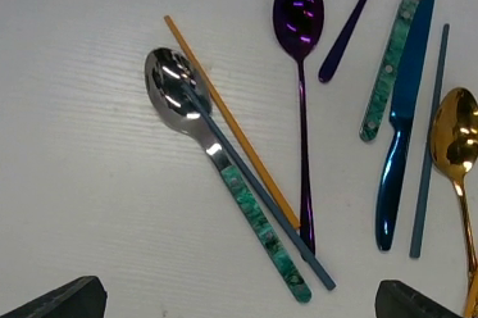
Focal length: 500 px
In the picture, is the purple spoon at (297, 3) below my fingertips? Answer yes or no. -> No.
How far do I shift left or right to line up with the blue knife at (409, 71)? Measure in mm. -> Just about 121 millimeters right.
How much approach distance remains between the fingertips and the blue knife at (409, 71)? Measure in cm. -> 25.9 centimeters.
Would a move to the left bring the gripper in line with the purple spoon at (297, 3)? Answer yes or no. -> No.
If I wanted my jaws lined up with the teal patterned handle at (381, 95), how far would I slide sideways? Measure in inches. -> 3.9 inches right.
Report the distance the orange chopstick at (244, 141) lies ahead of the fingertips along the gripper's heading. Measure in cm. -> I'd say 20.6 centimeters.
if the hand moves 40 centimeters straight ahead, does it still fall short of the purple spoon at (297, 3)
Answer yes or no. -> No.
